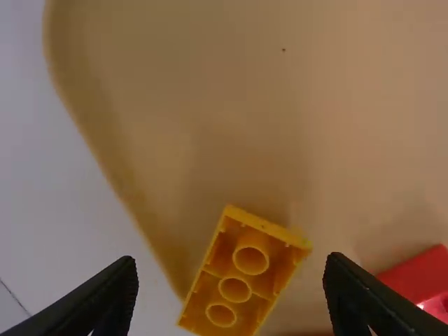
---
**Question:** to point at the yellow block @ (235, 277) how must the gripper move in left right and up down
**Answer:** 0.1 inches right, then 0.3 inches down

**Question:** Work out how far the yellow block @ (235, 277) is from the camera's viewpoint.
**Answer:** Roughly 4.0 inches

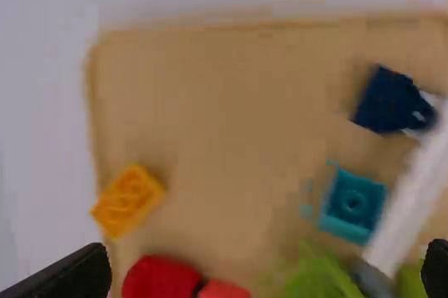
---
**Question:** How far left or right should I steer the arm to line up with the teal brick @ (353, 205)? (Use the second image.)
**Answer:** 2.0 inches right

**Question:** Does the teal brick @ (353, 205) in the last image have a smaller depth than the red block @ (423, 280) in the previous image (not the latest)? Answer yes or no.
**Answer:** No

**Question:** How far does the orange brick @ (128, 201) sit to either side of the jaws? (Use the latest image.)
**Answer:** 4.1 inches left

